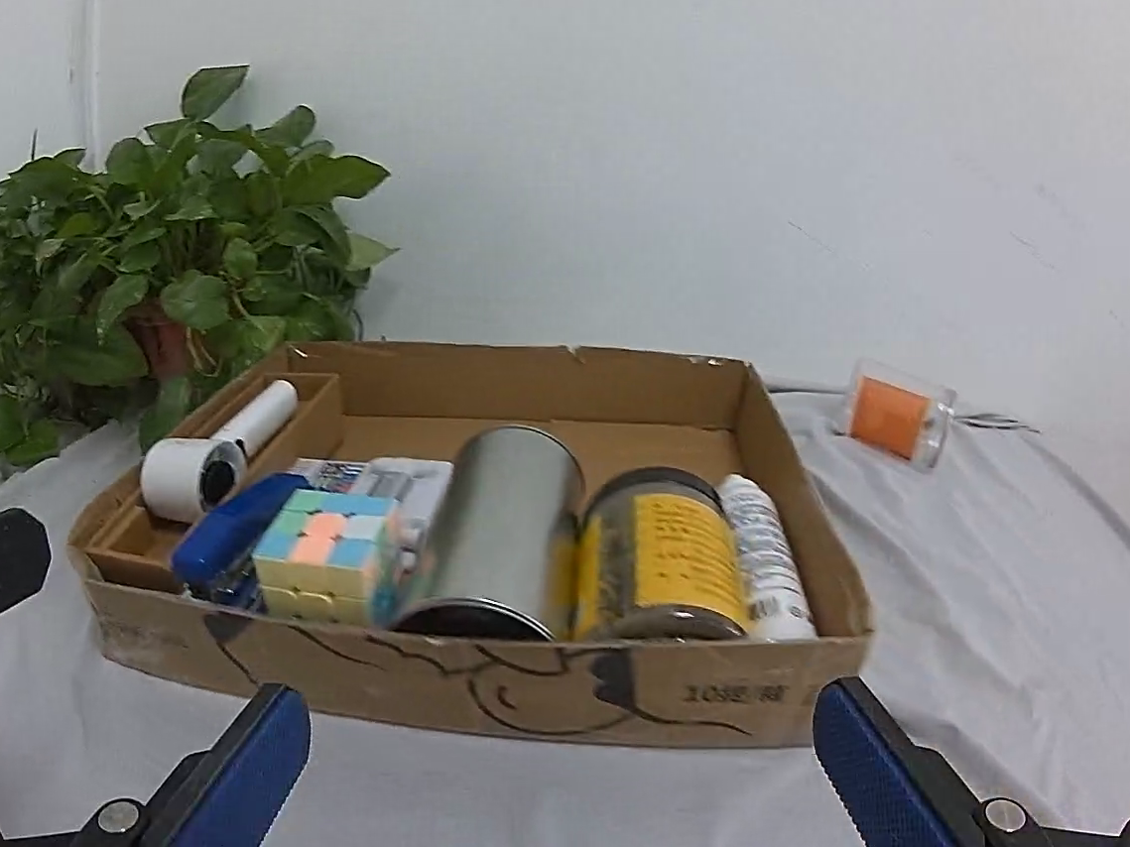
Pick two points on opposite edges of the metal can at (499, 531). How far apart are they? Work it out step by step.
Real size ≈ 8.4 cm
Opposite edges: (430, 526), (574, 538)
Size in the image = √((574 - 430)² + (538 - 526)²) = 144 px
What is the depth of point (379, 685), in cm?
30.0
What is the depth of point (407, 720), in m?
0.31
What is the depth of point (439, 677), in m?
0.29
